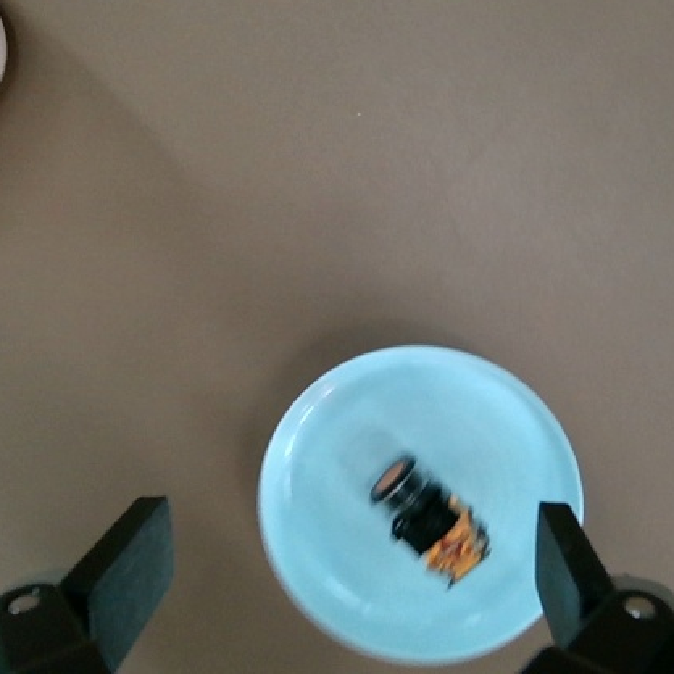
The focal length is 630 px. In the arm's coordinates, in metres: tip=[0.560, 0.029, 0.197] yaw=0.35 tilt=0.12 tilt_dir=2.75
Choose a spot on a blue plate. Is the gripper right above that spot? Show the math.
Blue plate: at (441, 407)
Where the gripper would land: (408, 383)
Gap right in the image ≈ 0.017 m
Gap up in the image ≈ -0.014 m
Image right, in the arm's axes = (cos(yaw), sin(yaw)) = (cos(0.35), sin(0.35)) = (0.939, 0.343)
Image up, in the arm's axes = (-sin(yaw), cos(yaw)) = (-0.343, 0.939)
Move = gap right × image right + gap up × image up = 0.017 × (0.939, 0.343) + (-0.014) × (-0.343, 0.939) = (0.021, -0.007) m
Target = tip + move = (0.560, 0.029) + (0.021, -0.007) = (0.581, 0.022) m
Distance to move = √(0.021² + (-0.007)²) = 0.022 m
Lined up (within 0.02 m)? 0.022 ≥ 0.02, so no
